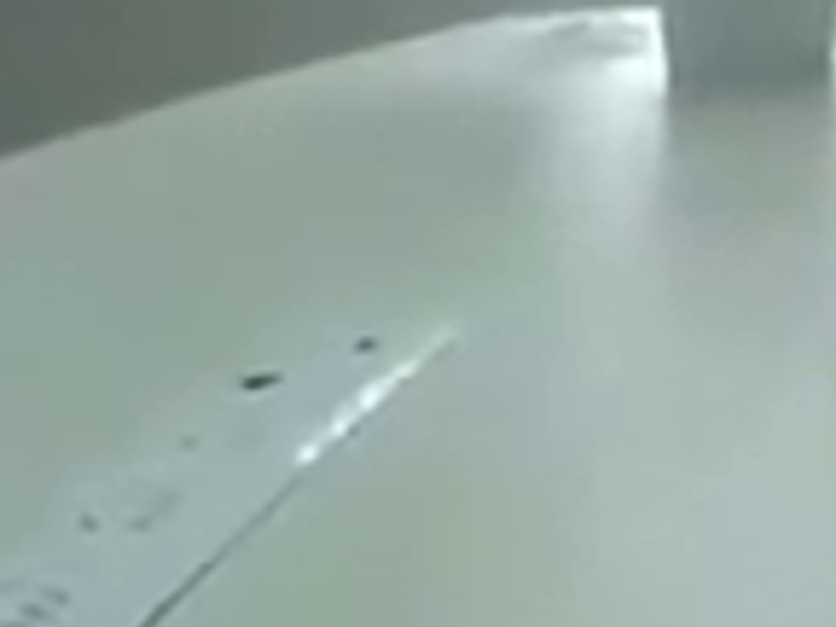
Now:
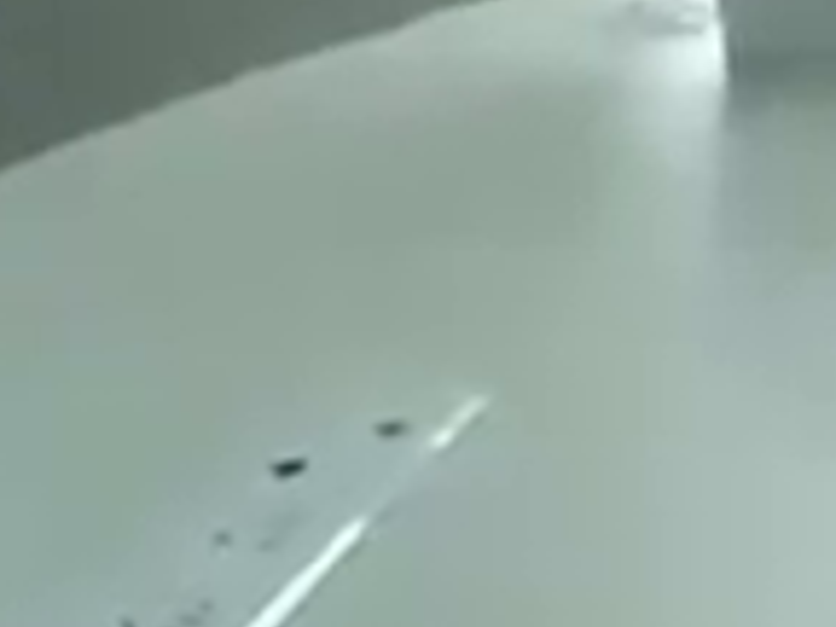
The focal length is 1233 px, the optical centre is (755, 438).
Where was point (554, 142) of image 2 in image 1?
[502, 134]
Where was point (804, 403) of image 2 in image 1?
[792, 326]
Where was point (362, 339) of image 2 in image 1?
[322, 288]
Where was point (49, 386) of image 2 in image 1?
out of view
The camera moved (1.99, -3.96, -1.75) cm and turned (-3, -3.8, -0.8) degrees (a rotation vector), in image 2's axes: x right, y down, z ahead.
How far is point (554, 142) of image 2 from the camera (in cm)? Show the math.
Same point in image 1: (502, 134)
Lens distortion: too large to triangulate
Depth: about 69.6 cm
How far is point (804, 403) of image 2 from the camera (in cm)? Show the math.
Same point in image 1: (792, 326)
Lens distortion: small
Corrected for the turn = (792, 326) rotated by (3, 3.8, 0.8) degrees = (877, 261)
Shift in y = 261 - 403 = -142 px
Pixels from centre = 261 - 438 = -177 px
Depth = (focal length * move down - pixels from centre * move ahead) / shift = (1233 * (-3.96) - (-177) * (-1.75)) / (-142) = (-4882.68 - 309.75) / (-142) = -5192.43 / (-142) = 36.6 cm
